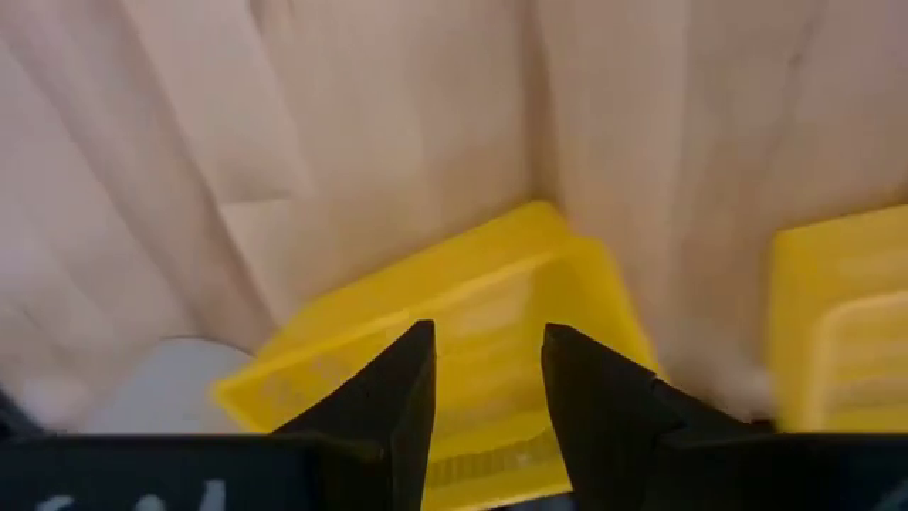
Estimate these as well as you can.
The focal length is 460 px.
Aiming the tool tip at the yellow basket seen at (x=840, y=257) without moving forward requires 125 mm to the right and 0 mm up.
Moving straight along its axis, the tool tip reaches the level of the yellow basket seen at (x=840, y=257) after 54 mm.
